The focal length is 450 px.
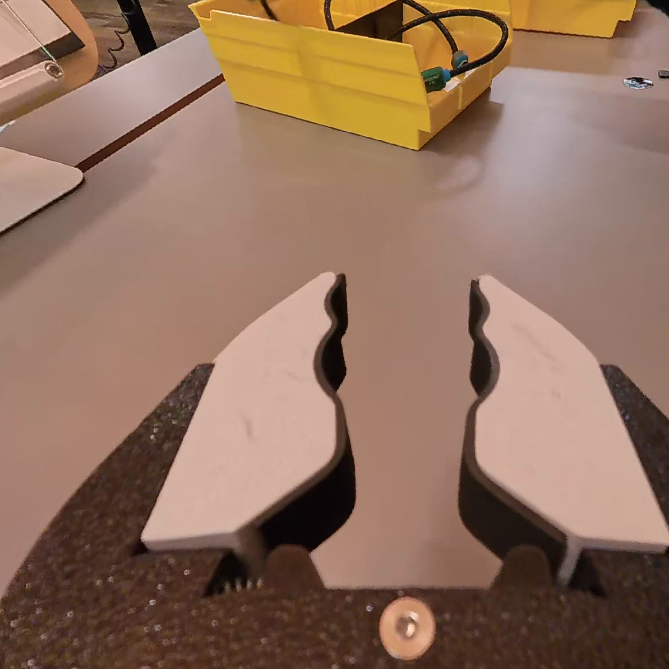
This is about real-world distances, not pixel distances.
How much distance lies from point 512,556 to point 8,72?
48.4 cm

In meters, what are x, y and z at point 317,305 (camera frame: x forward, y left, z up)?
(0.112, 0.003, 0.007)

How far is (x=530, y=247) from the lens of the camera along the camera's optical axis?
0.338 meters

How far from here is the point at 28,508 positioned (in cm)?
27.2

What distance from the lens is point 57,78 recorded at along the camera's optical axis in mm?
406

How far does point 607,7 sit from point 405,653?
32.59 inches

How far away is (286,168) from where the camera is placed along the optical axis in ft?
1.526

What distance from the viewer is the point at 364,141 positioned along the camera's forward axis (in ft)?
1.583

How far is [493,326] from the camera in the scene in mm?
97

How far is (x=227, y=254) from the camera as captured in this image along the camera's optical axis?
38.8 centimetres

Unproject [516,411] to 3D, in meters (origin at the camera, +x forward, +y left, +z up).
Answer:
(0.077, -0.033, -0.014)

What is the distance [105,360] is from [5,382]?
0.195ft

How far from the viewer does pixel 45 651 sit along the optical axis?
0.058m

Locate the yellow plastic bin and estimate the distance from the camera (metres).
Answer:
(338, 72), 0.439 metres
